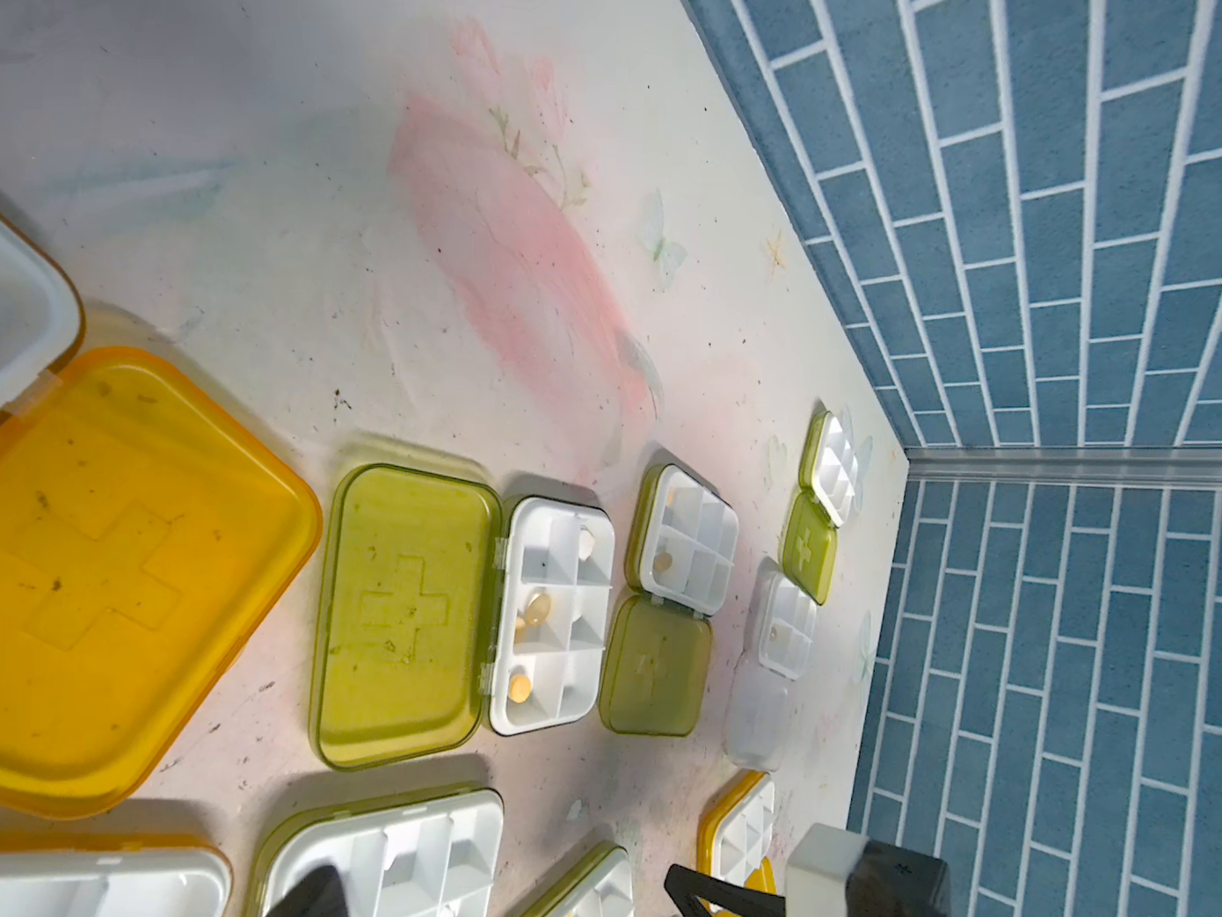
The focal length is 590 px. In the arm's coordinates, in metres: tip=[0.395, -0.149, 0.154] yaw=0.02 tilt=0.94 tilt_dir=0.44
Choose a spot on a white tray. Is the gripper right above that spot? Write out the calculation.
White tray: at (555, 653)
Spot straight below the gripper: (245, 673)
Gap right in the image ~ 0.116 m
Gap up in the image ~ -0.020 m (measured parallel to the ground, though from here the point appears above the landing spot)
Image right, in the arm's axes = (cos(yaw), sin(yaw)) = (cos(0.02), sin(0.02)) = (1.000, 0.020)
Image up, in the arm's axes = (-sin(yaw), cos(yaw)) = (-0.020, 1.000)
Move = gap right * image right + gap up * image up = 0.116 * (1.000, 0.020) + (-0.020) * (-0.020, 1.000) = (0.116, -0.018) m
New position = tip + move = (0.395, -0.149) + (0.116, -0.018) = (0.511, -0.167) m
Distance to move = sqrt(0.116**2 + (-0.018)**2) = 0.117 m
Lined up (within 0.02 m)? 0.117 >= 0.02, so no
